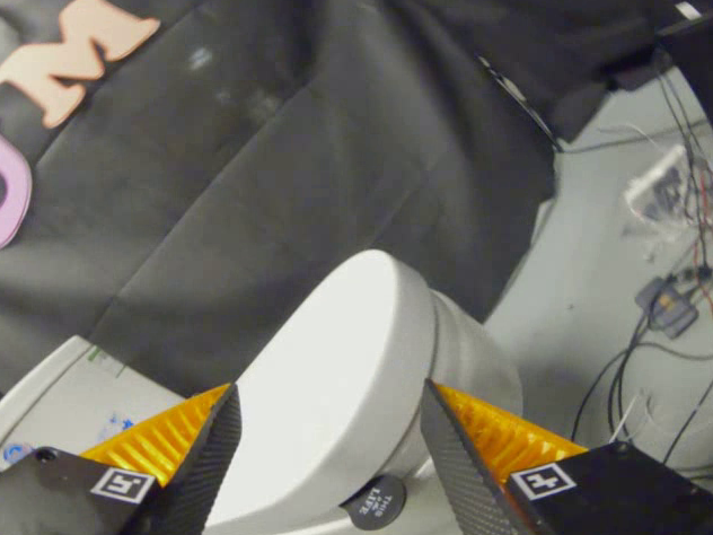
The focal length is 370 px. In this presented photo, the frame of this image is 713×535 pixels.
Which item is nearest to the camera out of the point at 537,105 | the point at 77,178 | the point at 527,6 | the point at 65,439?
the point at 65,439

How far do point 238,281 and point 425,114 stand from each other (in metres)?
0.610

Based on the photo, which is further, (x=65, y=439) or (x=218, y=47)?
(x=218, y=47)

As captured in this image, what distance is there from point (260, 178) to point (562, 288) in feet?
2.240

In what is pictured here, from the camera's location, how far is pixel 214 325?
71.2 centimetres

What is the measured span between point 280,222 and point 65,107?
576mm

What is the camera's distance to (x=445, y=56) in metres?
0.820

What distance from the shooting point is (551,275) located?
74.4 centimetres

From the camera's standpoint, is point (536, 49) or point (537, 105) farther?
point (537, 105)

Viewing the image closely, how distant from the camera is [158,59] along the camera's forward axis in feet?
1.949

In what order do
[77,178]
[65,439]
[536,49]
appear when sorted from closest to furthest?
[65,439] → [77,178] → [536,49]

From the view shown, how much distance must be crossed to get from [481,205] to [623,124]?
0.551 meters

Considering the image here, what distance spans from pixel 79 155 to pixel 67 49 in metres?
0.315

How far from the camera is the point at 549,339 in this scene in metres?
0.629

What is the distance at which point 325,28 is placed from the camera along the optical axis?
0.743 m

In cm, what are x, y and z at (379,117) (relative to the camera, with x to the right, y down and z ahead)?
(5.7, -39.3, 78.7)

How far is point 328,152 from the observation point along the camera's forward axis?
762 mm

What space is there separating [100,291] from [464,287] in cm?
81.4

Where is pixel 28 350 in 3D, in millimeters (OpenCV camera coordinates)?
(-729, 231, 564)

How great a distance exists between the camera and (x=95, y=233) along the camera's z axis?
0.623 metres

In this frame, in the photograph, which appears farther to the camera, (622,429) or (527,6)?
(527,6)

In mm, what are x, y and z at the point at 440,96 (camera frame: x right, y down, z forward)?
(214, -480, 807)

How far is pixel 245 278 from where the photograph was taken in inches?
28.50
